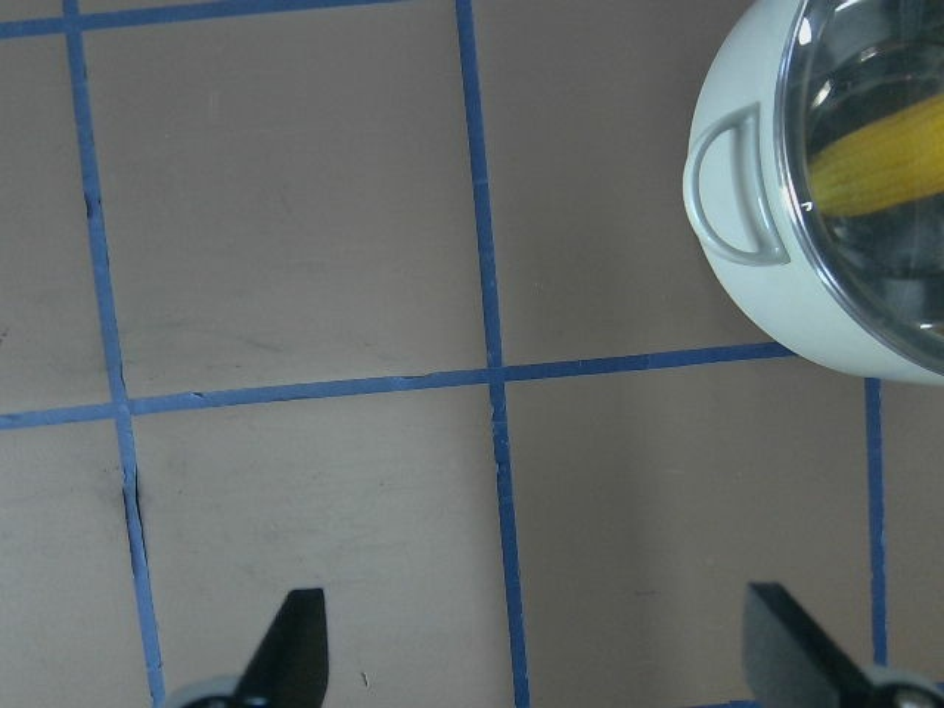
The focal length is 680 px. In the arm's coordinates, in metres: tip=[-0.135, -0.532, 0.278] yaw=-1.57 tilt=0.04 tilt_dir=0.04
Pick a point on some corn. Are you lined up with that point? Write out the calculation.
Corn: at (882, 165)
Spot straight below the gripper: (496, 416)
Error right in the image ≈ 0.192 m
Error up in the image ≈ 0.138 m
Image right, in the arm's axes = (cos(yaw), sin(yaw)) = (cos(-1.57), sin(-1.57)) = (0.001, -1.000)
Image up, in the arm's axes = (-sin(yaw), cos(yaw)) = (1.000, 0.001)
Move = error right × image right + error up × image up = 0.192 × (0.001, -1.000) + 0.138 × (1.000, 0.001) = (0.138, -0.192) m
Target = tip + move = (-0.135, -0.532) + (0.138, -0.192) = (0.003, -0.724) m
Length of the move = √(0.138² + (-0.192)²) = 0.236 m
Lined up (within 0.02 m)? 0.236 ≥ 0.02, so no
